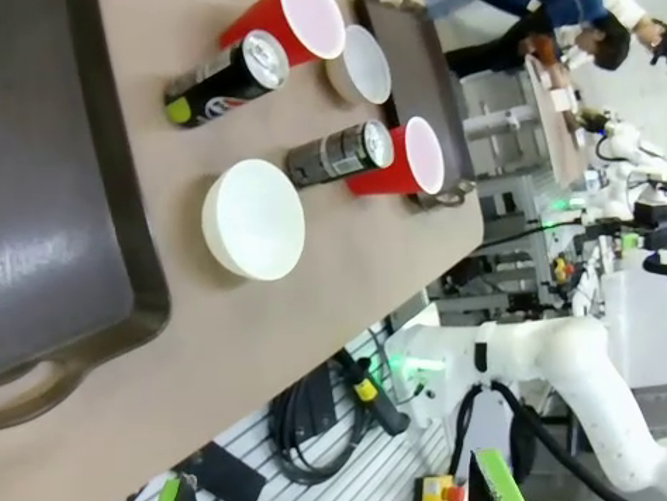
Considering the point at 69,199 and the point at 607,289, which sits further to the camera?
the point at 607,289

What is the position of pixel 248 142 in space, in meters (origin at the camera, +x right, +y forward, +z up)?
(-0.094, 0.559, 0.121)

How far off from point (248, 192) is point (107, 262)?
0.15 meters

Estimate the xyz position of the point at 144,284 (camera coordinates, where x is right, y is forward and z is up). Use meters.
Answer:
(-0.154, 0.396, -0.027)

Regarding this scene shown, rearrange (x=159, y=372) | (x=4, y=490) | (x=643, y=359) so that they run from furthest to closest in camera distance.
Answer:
(x=643, y=359), (x=159, y=372), (x=4, y=490)

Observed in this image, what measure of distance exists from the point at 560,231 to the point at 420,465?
1711 millimetres

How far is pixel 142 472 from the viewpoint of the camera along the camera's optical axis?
15.41 inches

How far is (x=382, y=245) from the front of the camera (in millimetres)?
777

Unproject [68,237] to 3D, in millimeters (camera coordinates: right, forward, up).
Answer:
(-202, 354, 13)

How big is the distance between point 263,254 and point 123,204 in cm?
14.4

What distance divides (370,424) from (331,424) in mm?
118

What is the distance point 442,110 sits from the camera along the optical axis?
36.80 inches

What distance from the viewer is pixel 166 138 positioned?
1.485 feet

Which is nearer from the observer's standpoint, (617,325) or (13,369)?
(13,369)

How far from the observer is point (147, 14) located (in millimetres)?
446

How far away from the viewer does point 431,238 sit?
895 mm

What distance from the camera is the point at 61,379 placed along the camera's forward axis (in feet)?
1.08

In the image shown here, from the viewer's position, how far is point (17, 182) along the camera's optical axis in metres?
0.32

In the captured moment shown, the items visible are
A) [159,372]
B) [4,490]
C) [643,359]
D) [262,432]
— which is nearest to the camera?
[4,490]

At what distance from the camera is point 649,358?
196.4 cm

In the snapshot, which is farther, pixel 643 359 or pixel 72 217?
pixel 643 359

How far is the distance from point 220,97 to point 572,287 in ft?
7.45

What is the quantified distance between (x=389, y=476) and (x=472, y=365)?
0.859 feet
